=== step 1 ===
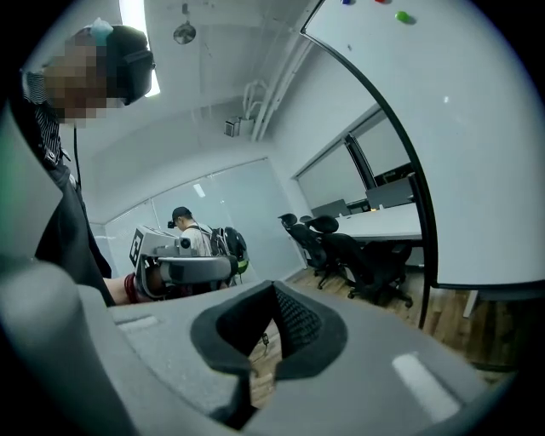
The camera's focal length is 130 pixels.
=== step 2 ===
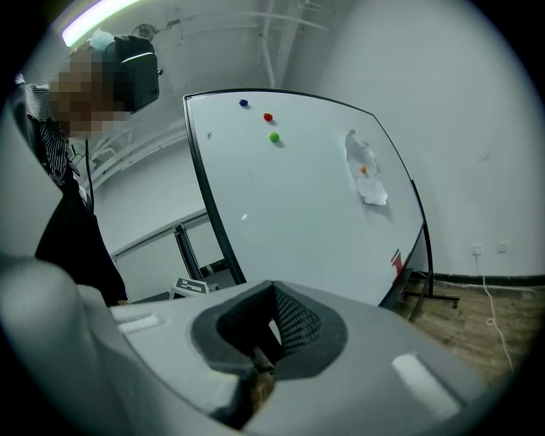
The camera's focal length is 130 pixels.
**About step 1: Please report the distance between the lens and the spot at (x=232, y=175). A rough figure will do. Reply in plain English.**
Close to 2.3 metres.

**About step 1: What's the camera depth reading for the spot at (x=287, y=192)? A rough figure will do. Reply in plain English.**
That's 2.6 metres.

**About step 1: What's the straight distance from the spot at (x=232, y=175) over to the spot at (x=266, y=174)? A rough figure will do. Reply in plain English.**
roughly 0.7 metres

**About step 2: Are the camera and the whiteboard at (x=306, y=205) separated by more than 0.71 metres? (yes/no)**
No

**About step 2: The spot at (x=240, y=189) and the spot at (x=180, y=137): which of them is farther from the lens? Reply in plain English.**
The spot at (x=180, y=137) is farther.

